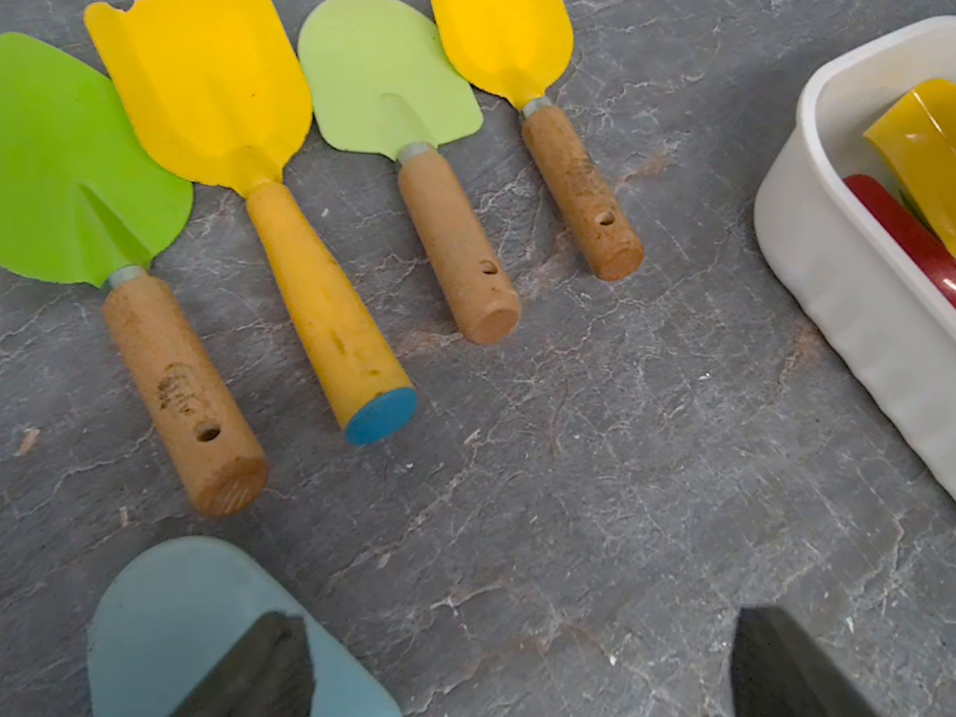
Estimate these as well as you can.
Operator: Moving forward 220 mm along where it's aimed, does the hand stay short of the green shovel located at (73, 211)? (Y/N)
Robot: N
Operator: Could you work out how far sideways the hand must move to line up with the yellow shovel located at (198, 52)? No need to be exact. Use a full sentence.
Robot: The left-right offset of the yellow shovel located at (198, 52) with respect to the end effector is 131 mm to the left.
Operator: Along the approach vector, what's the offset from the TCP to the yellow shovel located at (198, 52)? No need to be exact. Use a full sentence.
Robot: Ignoring sideways offset, the yellow shovel located at (198, 52) is ahead of the fingertips along the tool axis by 223 mm.
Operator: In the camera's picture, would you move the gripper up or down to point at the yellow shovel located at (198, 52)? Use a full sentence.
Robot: In the wrist camera image, pointing straight at the yellow shovel located at (198, 52) requires the gripper to move up.
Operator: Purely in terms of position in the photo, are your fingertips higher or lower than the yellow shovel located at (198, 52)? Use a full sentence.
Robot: The fingertips are lower in the photo.
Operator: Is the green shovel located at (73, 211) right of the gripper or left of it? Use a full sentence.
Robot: To line up with the green shovel located at (73, 211), the gripper must shift left.
